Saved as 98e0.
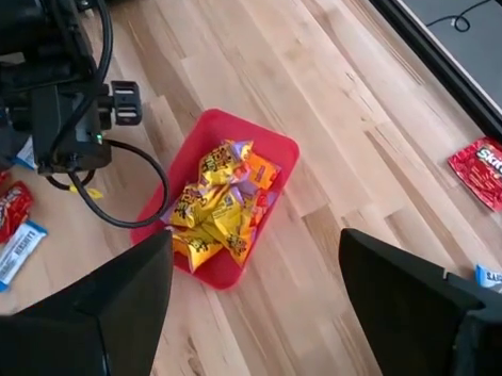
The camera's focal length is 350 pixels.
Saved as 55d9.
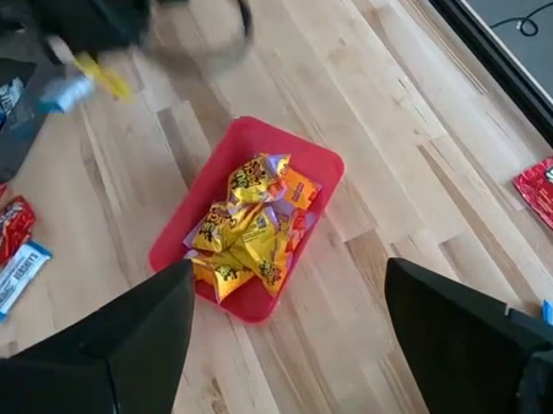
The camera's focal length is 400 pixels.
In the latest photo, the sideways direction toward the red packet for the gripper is left.
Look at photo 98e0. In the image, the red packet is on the right.
